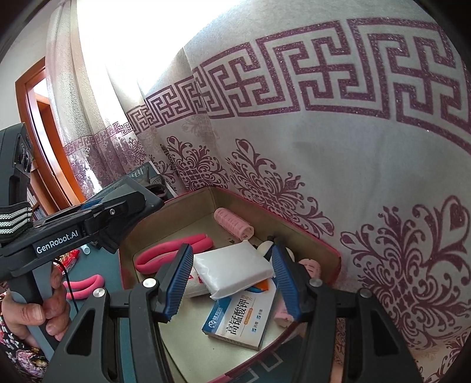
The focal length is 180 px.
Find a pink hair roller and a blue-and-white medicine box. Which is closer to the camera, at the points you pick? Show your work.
Pink hair roller: at (233, 223), depth ≈ 25.3 cm
Blue-and-white medicine box: at (241, 320), depth ≈ 13.5 cm
Comparison: 13.5 < 25.3
Closer: blue-and-white medicine box
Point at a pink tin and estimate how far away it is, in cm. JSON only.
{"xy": [330, 253], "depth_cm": 14.5}
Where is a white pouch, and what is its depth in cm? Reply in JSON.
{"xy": [232, 269], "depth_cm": 15.6}
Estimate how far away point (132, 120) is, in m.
0.265
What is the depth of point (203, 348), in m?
0.133
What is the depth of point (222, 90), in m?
0.112
